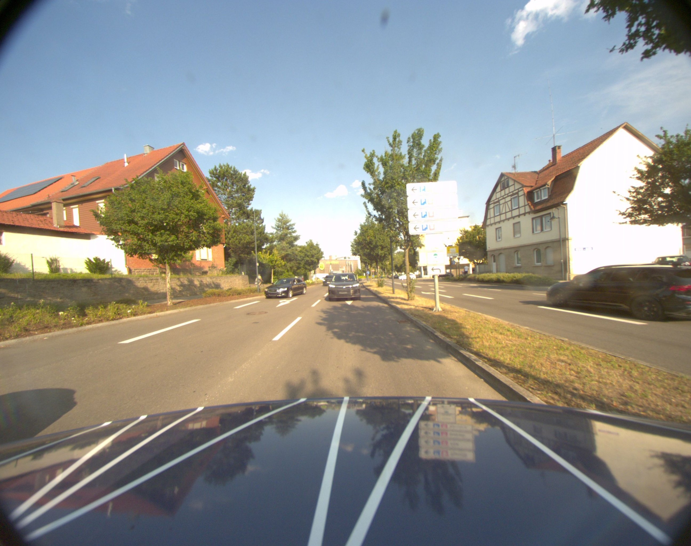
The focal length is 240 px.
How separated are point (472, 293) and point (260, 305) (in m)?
13.9

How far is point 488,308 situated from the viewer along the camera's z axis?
32.9 feet

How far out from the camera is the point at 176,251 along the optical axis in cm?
1359

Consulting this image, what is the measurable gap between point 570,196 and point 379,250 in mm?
15649

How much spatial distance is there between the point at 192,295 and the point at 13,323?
1292cm

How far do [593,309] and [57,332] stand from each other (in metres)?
16.7

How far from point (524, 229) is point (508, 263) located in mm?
4189

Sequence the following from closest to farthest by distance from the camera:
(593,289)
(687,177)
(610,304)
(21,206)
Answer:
(610,304) → (593,289) → (687,177) → (21,206)

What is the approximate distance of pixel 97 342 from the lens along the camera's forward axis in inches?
264

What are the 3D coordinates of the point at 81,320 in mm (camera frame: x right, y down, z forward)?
(-10150, 1697, 9286)

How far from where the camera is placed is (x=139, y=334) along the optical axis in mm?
7588

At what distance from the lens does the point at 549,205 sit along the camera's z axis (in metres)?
21.0

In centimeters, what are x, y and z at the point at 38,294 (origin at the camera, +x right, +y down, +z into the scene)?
(-1579, 94, 1242)

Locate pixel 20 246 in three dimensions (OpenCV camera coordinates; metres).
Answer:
(-19.15, -1.72, 14.26)

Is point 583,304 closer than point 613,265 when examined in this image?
Yes

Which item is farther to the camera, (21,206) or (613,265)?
(21,206)

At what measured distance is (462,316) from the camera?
7.72m

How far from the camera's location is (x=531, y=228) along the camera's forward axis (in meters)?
23.5

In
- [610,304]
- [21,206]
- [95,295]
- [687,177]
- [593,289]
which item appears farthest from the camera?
[21,206]

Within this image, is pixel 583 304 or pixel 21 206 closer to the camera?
pixel 583 304

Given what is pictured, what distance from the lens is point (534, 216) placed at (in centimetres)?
2304

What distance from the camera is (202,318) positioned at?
10194mm

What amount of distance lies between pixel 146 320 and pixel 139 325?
2.66 ft
